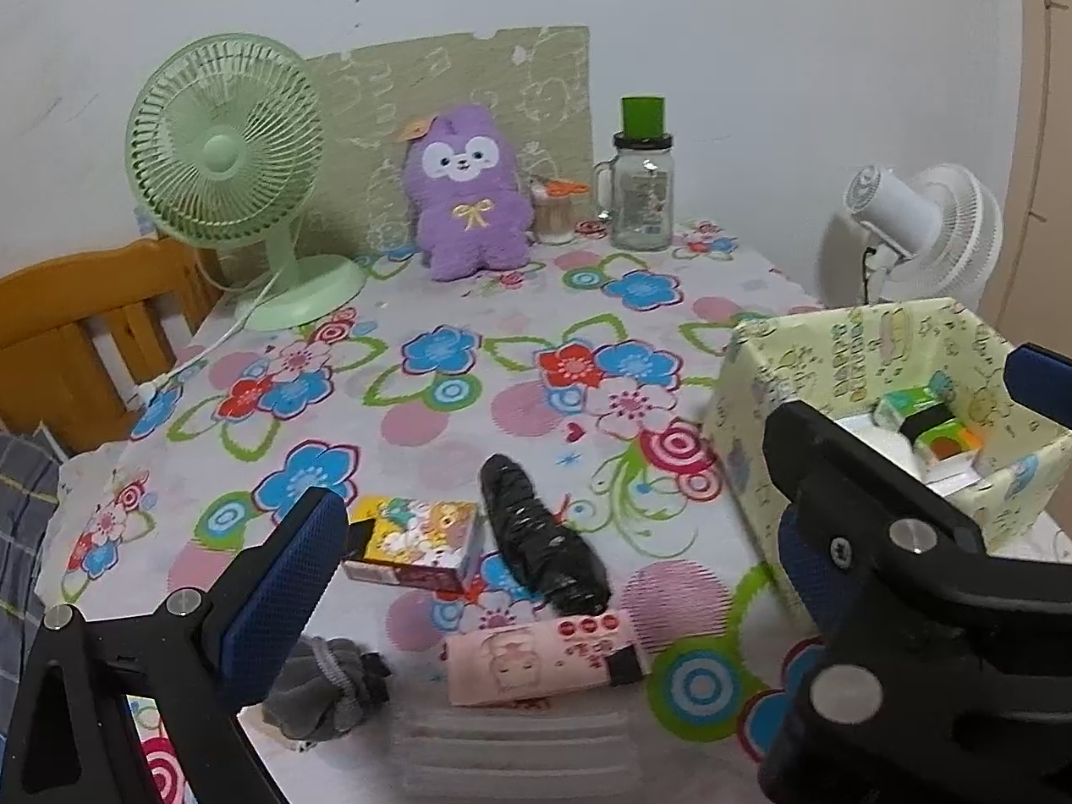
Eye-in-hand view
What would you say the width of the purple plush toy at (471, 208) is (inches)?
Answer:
5.0 in
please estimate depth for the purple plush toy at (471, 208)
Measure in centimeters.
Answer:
57.2 cm
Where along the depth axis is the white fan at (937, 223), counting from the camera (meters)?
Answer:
0.660 m
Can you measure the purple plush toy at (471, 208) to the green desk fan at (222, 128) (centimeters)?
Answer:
29.1 cm
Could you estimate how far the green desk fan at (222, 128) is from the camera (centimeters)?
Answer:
36.9 cm
